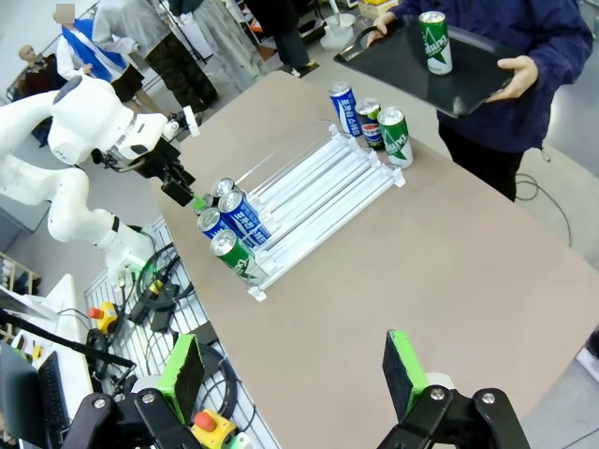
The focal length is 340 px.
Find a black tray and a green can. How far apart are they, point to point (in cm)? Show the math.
Black tray: at (394, 60), depth ≈ 62.7 cm
Green can: at (227, 247), depth ≈ 56.2 cm
Offset across the image ≈ 50.1 cm
Depth offset = 62.7 − 56.2 = 6.5 cm
Distance = √(offset across the image² + depth offset²) = √(50.1² + 6.5²) = 50.5 cm
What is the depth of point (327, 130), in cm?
83.4
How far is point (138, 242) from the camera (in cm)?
104.0
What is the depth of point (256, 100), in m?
1.047
